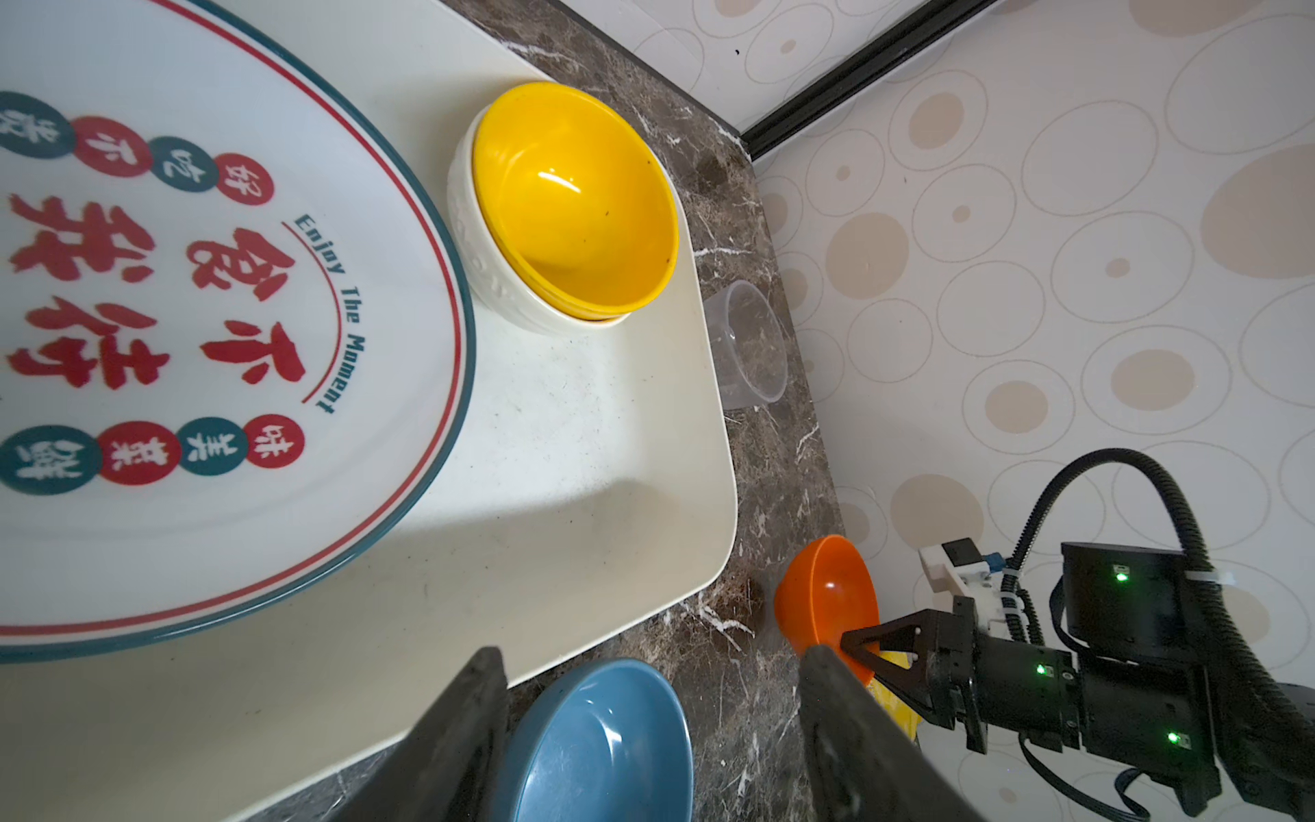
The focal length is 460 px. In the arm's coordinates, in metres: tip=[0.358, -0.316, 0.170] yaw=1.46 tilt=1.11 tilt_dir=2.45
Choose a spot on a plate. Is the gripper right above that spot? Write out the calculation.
Plate: pixel (240, 320)
Spot straight below the gripper: (369, 644)
Offset right in the image ≈ -0.070 m
Offset up in the image ≈ 0.103 m
Image right, in the arm's axes = (cos(yaw), sin(yaw)) = (cos(1.46), sin(1.46)) = (0.111, 0.994)
Image up, in the arm's axes = (-sin(yaw), cos(yaw)) = (-0.994, 0.111)
Move = offset right × image right + offset up × image up = -0.070 × (0.111, 0.994) + 0.103 × (-0.994, 0.111) = (-0.110, -0.058) m
Goal = tip + move = (0.358, -0.316) + (-0.110, -0.058) = (0.248, -0.374) m
Length of the move = √((-0.110)² + (-0.058)²) = 0.124 m
Lined up (within 0.02 m)? 0.124 ≥ 0.02, so no
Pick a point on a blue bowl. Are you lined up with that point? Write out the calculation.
Blue bowl: pixel (600, 755)
Spot straight below the gripper: (369, 644)
Offset right in the image ≈ 0.128 m
Offset up in the image ≈ -0.059 m
Image right, in the arm's axes = (cos(yaw), sin(yaw)) = (cos(1.46), sin(1.46)) = (0.111, 0.994)
Image up, in the arm's axes = (-sin(yaw), cos(yaw)) = (-0.994, 0.111)
Move = offset right × image right + offset up × image up = 0.128 × (0.111, 0.994) + (-0.059) × (-0.994, 0.111) = (0.073, 0.121) m
Goal = tip + move = (0.358, -0.316) + (0.073, 0.121) = (0.431, -0.195) m
Length of the move = √(0.073² + 0.121²) = 0.141 m
Lined up (within 0.02 m)? 0.141 ≥ 0.02, so no
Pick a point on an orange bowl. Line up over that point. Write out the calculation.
Orange bowl: pixel (805, 606)
Spot straight below the gripper: (369, 644)
Offset right in the image ≈ 0.308 m
Offset up in the image ≈ 0.011 m
Image right, in the arm's axes = (cos(yaw), sin(yaw)) = (cos(1.46), sin(1.46)) = (0.111, 0.994)
Image up, in the arm's axes = (-sin(yaw), cos(yaw)) = (-0.994, 0.111)
Move = offset right × image right + offset up × image up = 0.308 × (0.111, 0.994) + 0.011 × (-0.994, 0.111) = (0.023, 0.307) m
Goal = tip + move = (0.358, -0.316) + (0.023, 0.307) = (0.381, -0.009) m
Length of the move = √(0.023² + 0.307²) = 0.308 m
Lined up to begin with (within 0.02 m)? 0.308 ≥ 0.02, so no
